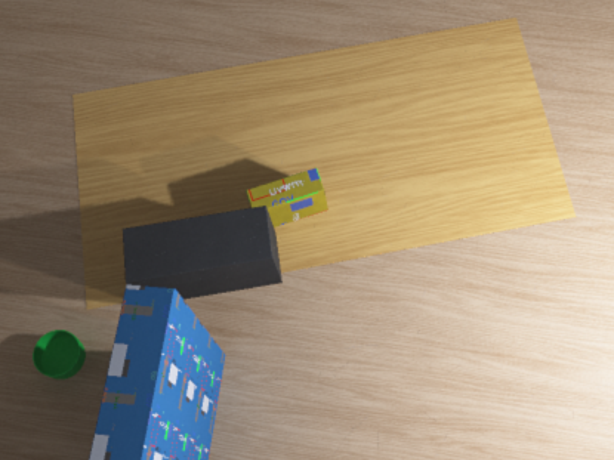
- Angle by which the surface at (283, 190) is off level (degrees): 0
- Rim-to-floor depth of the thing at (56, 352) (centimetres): 2.0
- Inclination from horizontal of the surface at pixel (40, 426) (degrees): 0
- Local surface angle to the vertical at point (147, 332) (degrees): 90
